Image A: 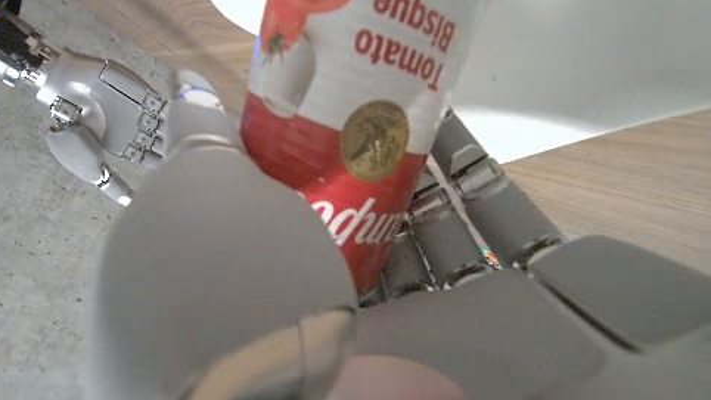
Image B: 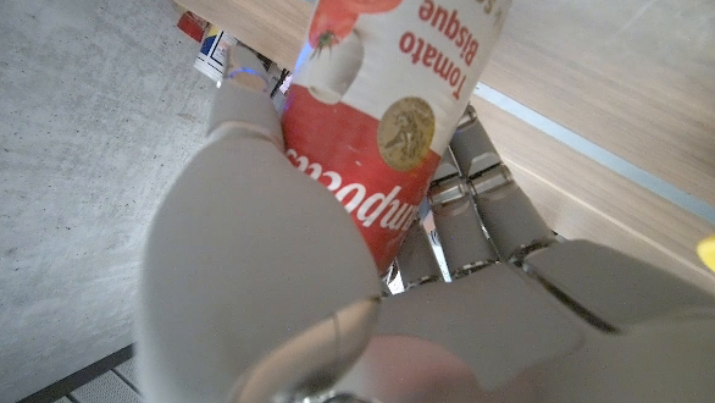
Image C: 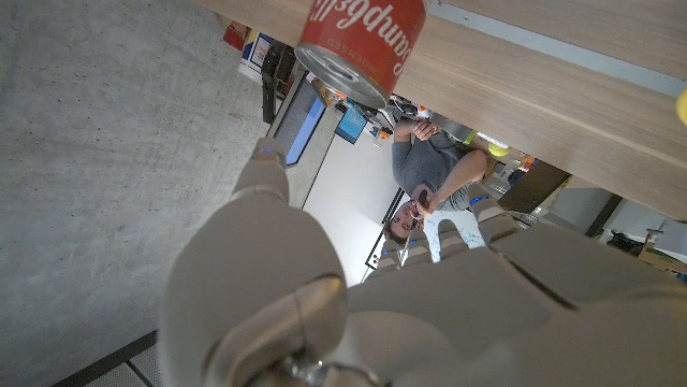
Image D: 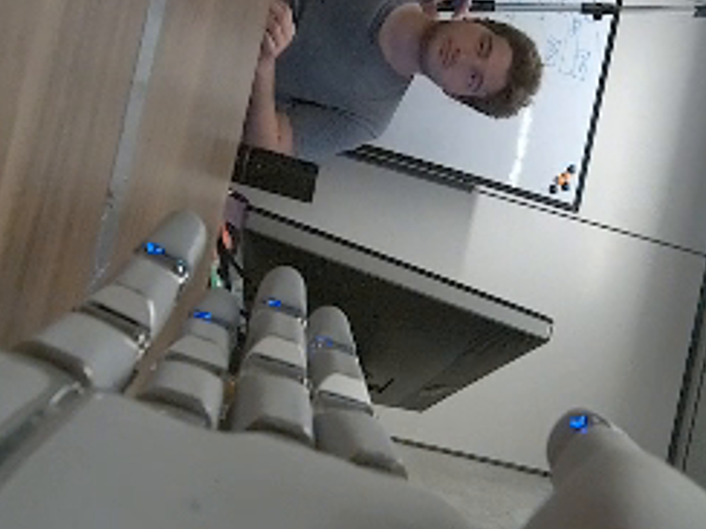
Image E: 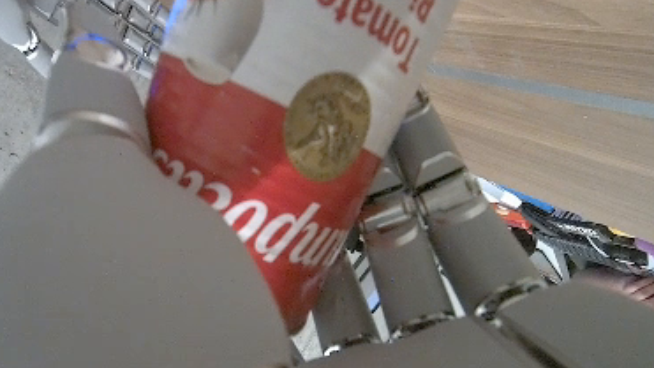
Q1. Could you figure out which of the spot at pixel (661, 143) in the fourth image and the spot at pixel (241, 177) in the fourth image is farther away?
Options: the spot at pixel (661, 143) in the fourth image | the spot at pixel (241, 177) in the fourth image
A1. the spot at pixel (661, 143) in the fourth image

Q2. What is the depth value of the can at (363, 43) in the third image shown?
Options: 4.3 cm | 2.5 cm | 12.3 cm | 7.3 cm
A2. 12.3 cm

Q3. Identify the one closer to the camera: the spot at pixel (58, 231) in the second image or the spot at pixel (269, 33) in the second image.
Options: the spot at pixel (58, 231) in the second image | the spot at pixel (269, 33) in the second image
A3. the spot at pixel (269, 33) in the second image

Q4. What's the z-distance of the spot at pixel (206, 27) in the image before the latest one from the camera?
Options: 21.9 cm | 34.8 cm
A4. 34.8 cm

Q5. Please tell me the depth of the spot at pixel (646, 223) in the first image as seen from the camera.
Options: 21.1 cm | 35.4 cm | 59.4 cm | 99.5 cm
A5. 21.1 cm

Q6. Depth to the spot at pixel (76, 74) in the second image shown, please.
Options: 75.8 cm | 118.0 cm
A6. 75.8 cm

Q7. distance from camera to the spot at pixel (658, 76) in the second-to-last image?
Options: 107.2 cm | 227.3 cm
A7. 227.3 cm

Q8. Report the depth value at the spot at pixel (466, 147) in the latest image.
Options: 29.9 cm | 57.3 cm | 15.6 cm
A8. 57.3 cm

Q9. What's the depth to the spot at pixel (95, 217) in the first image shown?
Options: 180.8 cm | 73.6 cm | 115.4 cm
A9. 73.6 cm

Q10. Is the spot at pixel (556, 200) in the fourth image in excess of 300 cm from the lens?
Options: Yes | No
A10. No

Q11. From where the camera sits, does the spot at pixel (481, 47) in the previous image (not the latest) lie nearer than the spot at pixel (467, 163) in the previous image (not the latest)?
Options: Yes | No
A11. Yes

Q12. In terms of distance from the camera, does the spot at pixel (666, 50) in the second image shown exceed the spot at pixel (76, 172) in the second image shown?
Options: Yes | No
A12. No

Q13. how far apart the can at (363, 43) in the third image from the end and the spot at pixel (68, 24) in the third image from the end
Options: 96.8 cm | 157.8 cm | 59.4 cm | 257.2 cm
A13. 96.8 cm

